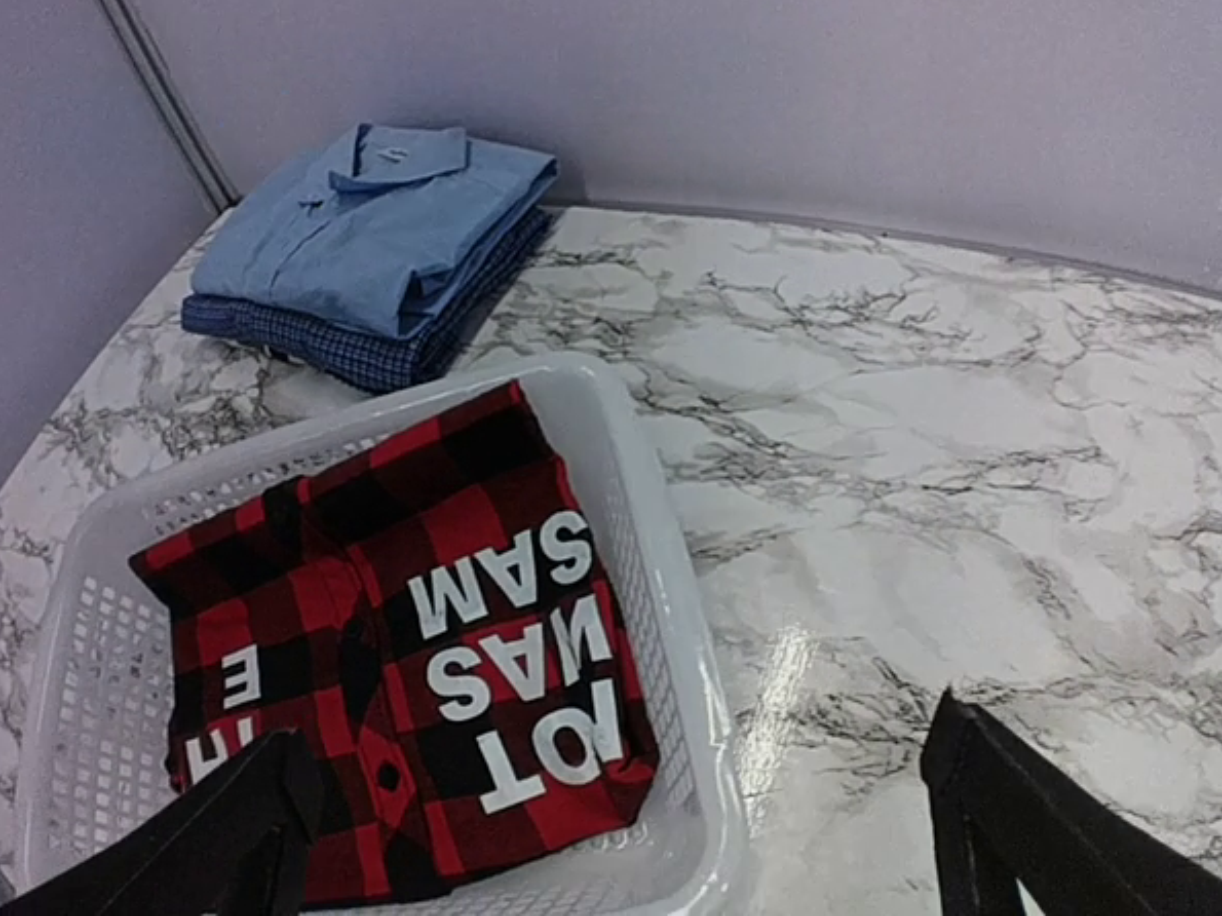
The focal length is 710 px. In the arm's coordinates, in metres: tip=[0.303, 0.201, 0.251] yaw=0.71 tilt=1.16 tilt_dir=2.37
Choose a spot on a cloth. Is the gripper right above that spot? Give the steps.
Cloth: pixel (409, 606)
Going straight down, the gripper lands at: (689, 850)
Offset right in the picture ≈ -0.141 m
Offset up in the picture ≈ 0.129 m
Picture right, in the arm's axes = (cos(yaw), sin(yaw)) = (cos(0.71), sin(0.71)) = (0.758, 0.652)
Picture up, in the arm's axes = (-sin(yaw), cos(yaw)) = (-0.652, 0.758)
Move = offset right · picture right + offset up · picture up = -0.141 · (0.758, 0.652) + 0.129 · (-0.652, 0.758) = (-0.191, 0.006) m
Target = tip + move = (0.303, 0.201) + (-0.191, 0.006) = (0.112, 0.207) m
Distance to move = √((-0.191)² + 0.006²) = 0.191 m
Lined up (within 0.02 m)? 0.191 ≥ 0.02, so no
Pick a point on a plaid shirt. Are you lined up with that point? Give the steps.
Plaid shirt: pixel (374, 362)
Going straight down, the gripper lands at: (689, 850)
Offset right in the picture ≈ -0.197 m
Offset up in the picture ≈ 0.312 m
Picture right, in the arm's axes = (cos(yaw), sin(yaw)) = (cos(0.71), sin(0.71)) = (0.758, 0.652)
Picture up, in the arm's axes = (-sin(yaw), cos(yaw)) = (-0.652, 0.758)
Move = offset right · picture right + offset up · picture up = -0.197 · (0.758, 0.652) + 0.312 · (-0.652, 0.758) = (-0.353, 0.108) m
Target = tip + move = (0.303, 0.201) + (-0.353, 0.108) = (-0.050, 0.309) m
Distance to move = √((-0.353)² + 0.108²) = 0.369 m
Lined up (within 0.02 m)? 0.369 ≥ 0.02, so no
